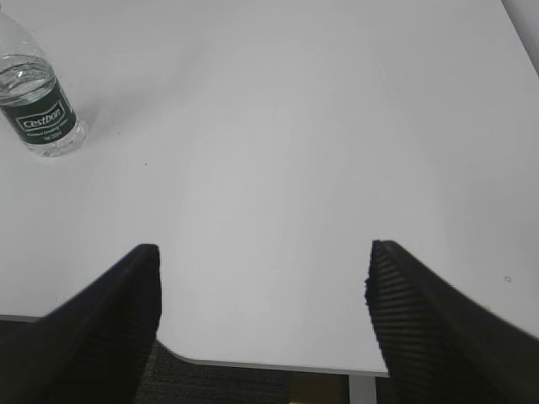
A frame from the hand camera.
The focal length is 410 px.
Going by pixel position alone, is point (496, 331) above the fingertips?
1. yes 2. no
2. no
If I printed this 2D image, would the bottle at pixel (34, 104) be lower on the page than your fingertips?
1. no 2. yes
1. no
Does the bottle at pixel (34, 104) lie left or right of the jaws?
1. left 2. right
1. left
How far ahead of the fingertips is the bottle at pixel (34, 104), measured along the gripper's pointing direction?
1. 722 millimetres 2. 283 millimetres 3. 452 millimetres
2. 283 millimetres
